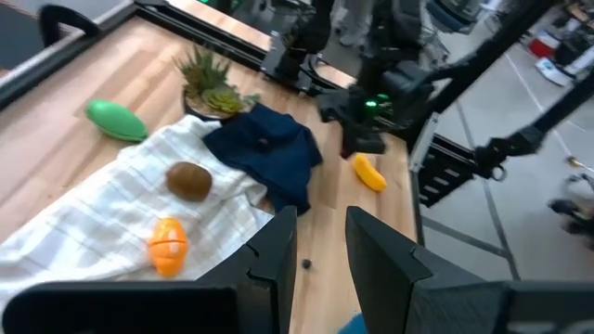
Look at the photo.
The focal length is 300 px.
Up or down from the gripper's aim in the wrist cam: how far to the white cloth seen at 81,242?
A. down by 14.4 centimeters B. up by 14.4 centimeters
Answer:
A. down by 14.4 centimeters
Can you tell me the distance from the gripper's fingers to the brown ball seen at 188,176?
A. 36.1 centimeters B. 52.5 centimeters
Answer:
A. 36.1 centimeters
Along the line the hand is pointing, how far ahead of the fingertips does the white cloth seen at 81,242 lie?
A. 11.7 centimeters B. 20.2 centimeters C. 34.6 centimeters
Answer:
B. 20.2 centimeters
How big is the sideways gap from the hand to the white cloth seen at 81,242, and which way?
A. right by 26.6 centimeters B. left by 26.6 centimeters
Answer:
B. left by 26.6 centimeters
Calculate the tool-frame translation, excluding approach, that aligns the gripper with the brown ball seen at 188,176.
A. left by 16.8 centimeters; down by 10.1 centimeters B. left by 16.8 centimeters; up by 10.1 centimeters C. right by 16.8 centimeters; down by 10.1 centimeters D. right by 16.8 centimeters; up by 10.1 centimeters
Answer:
A. left by 16.8 centimeters; down by 10.1 centimeters
